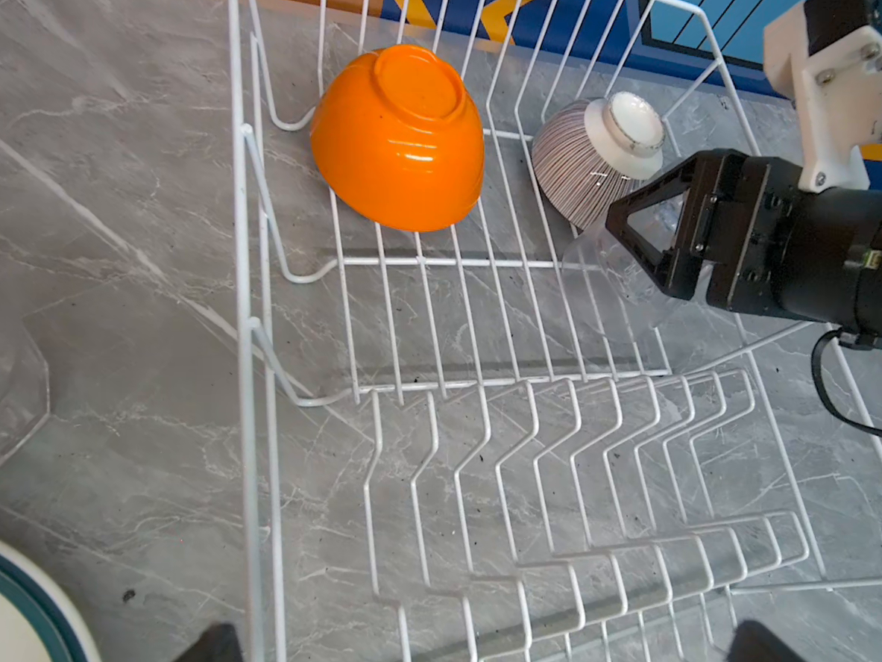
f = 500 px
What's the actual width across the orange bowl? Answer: 0.105 m
